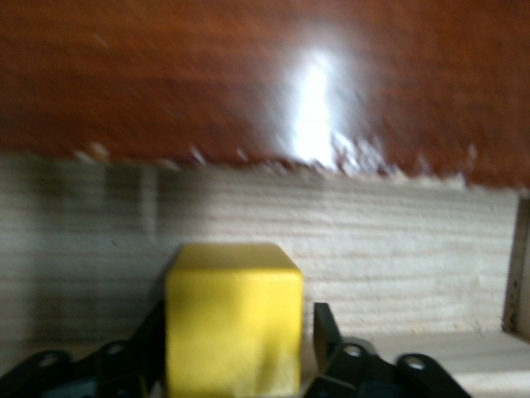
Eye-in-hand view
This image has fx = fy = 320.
Distance from the fingertips to the yellow block at (234, 320): 4.7 cm.
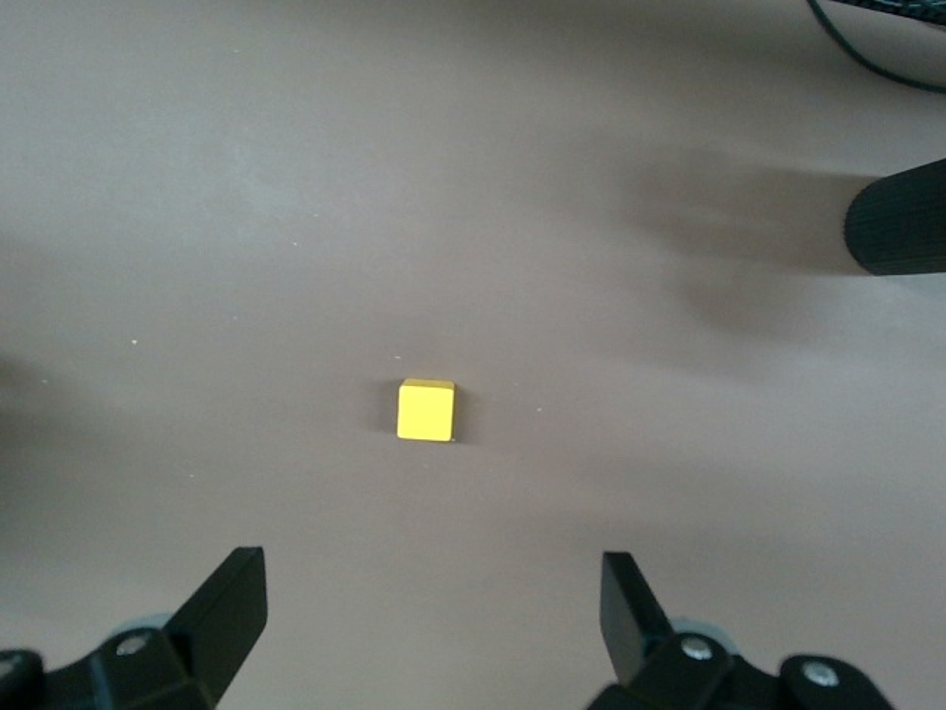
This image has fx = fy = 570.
Distance from the fingertips to the block: 36.7 cm.
